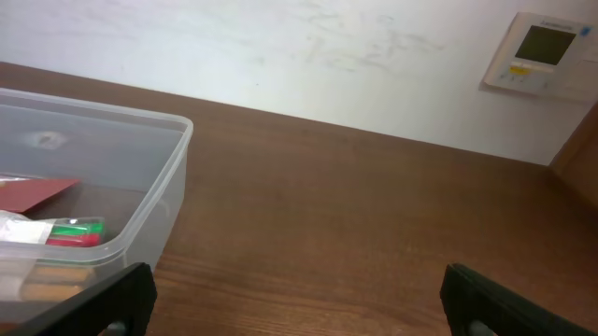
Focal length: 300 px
Let me know the depth of the container seen at (113, 146). [centimetres] Format: JSON
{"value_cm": 32.5}
I need to line up with the container seen at (113, 146). How far sideways, in centimetres? Format: JSON Positive means right.
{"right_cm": -19.8}
